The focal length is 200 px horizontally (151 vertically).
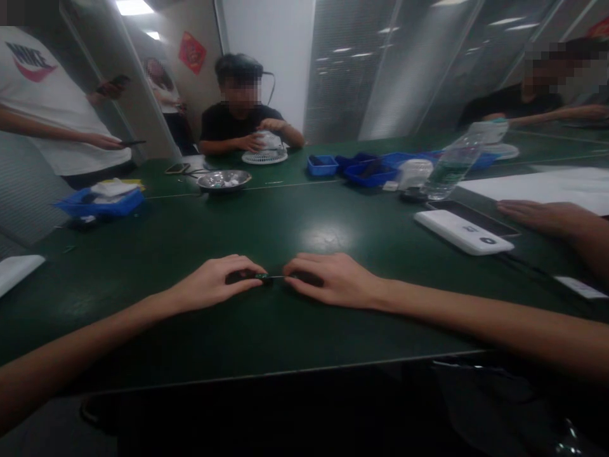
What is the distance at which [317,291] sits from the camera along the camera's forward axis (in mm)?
295

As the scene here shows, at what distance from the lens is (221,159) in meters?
0.905

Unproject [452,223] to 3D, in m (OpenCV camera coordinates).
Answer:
(0.297, -0.016, 0.495)

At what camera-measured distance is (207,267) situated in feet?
0.885

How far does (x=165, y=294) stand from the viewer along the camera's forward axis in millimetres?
238

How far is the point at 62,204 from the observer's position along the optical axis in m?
0.443

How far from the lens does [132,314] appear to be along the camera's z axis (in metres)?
0.211

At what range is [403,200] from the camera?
637 millimetres

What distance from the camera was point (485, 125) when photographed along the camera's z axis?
0.528 metres

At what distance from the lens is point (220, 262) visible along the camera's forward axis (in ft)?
0.935

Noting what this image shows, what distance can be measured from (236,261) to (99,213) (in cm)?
54.1

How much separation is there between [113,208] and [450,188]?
0.959m

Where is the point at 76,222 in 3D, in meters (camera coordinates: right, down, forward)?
(-0.659, -0.018, 0.435)

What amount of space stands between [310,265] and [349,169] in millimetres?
577

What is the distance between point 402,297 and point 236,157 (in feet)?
3.128

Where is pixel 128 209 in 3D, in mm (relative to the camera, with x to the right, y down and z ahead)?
(-531, -76, 488)
